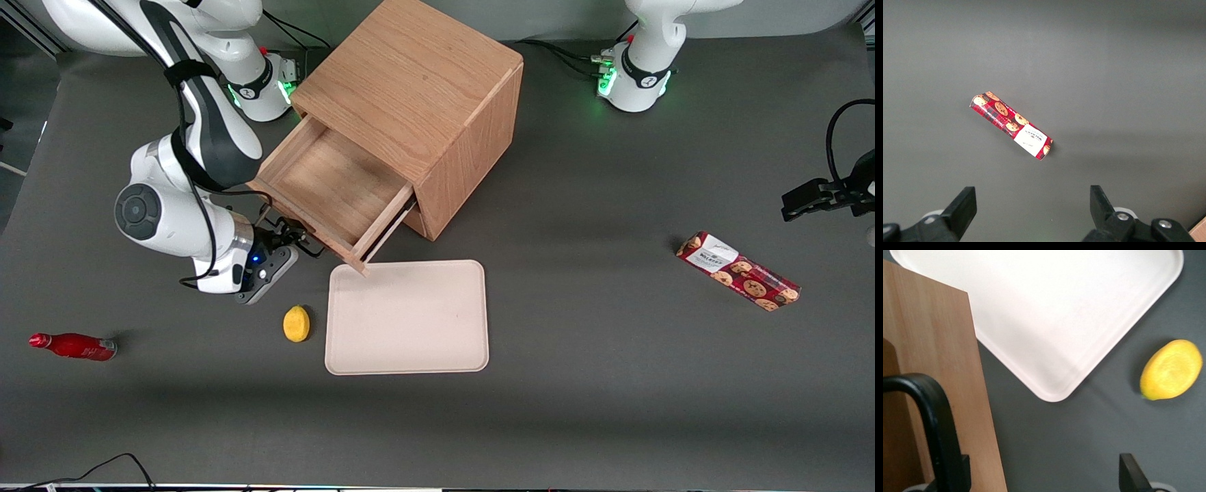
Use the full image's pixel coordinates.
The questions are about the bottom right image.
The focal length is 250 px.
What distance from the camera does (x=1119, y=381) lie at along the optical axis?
1.117 ft

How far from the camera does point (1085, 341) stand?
0.344 metres

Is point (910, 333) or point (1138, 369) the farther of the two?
point (1138, 369)

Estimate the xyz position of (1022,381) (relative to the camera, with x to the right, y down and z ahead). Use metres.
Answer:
(-0.033, 0.016, 0.377)

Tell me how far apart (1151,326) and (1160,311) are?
0.071 ft

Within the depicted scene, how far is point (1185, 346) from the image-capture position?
0.283 m

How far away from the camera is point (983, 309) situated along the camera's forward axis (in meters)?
0.381

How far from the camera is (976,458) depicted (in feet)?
0.629

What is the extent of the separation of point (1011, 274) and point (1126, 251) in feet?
0.527

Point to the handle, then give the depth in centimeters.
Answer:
[936,418], 10.9 centimeters

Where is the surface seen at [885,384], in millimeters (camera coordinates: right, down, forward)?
(-72, 6, 118)

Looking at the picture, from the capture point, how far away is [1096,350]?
0.341 metres

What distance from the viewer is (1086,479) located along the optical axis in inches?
14.70

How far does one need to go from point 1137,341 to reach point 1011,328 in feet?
0.588

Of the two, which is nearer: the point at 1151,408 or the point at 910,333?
the point at 910,333

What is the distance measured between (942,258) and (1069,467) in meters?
0.373

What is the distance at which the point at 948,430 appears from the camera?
11.4cm

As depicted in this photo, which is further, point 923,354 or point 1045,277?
point 1045,277
